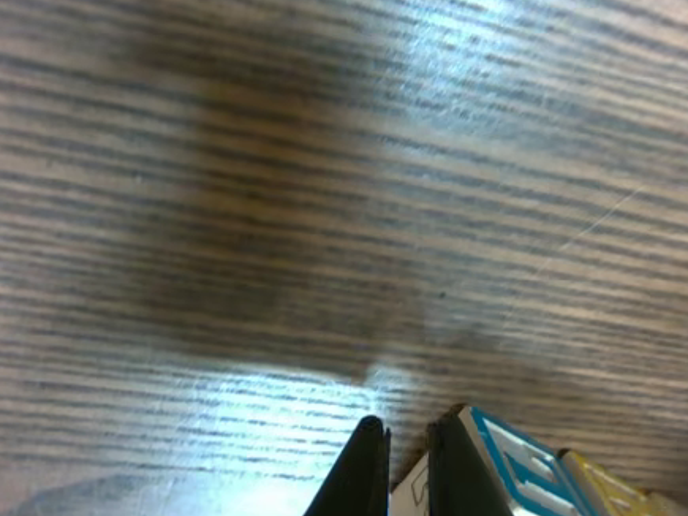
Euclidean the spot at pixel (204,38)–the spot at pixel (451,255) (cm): 5.8
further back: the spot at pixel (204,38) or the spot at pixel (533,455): spot at pixel (533,455)
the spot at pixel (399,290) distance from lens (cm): 10.2
